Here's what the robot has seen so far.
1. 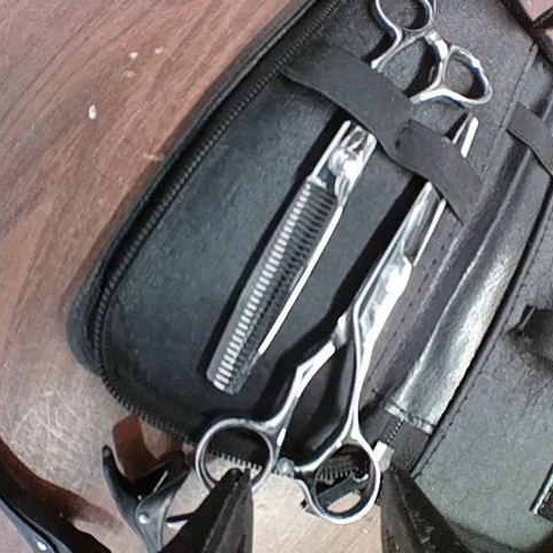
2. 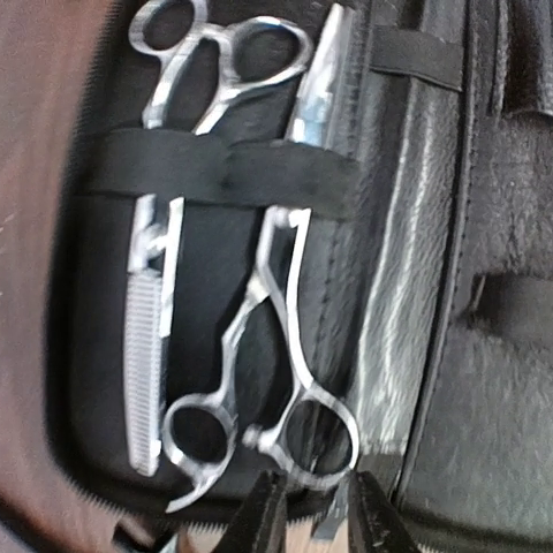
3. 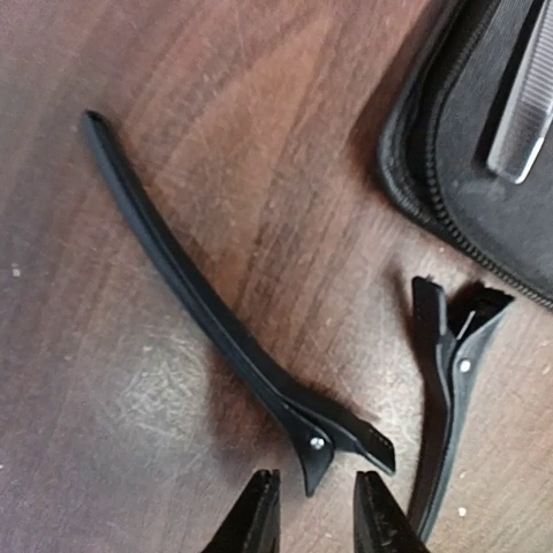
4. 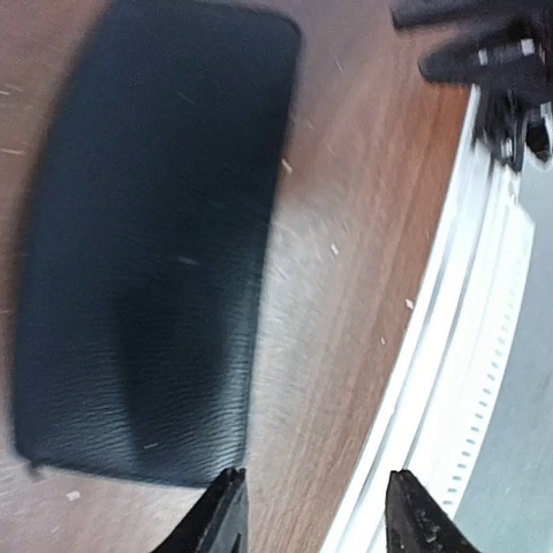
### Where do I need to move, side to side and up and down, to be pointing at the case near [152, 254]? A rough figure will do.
6 cm left and 4 cm up in the gripper frame.

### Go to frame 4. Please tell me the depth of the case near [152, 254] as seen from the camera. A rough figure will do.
14 cm.

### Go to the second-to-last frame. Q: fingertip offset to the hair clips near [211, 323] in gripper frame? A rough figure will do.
It needs 2 cm left, 4 cm up and 1 cm forward.

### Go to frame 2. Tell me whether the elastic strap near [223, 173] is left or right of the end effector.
Easy: left.

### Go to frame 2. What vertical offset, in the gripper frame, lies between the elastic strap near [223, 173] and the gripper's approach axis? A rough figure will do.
Just 7 cm up.

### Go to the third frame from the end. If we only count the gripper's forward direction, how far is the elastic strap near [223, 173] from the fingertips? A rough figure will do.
Roughly 4 cm ahead of the tips.

